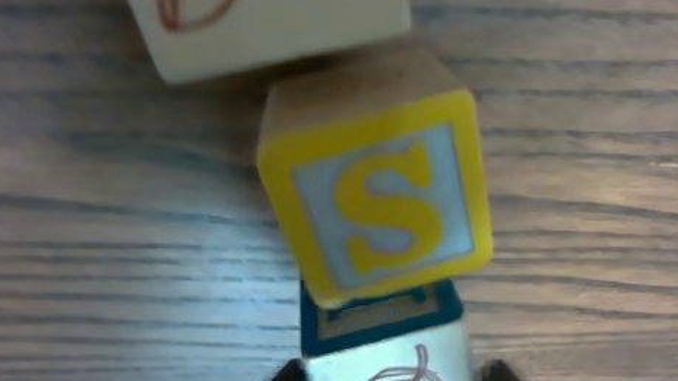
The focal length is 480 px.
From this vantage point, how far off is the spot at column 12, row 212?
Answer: 10 centimetres
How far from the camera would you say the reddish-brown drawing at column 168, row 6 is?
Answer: 5 centimetres
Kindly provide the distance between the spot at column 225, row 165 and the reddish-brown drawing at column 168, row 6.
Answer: 4 centimetres
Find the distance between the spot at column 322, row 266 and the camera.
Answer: 7 centimetres
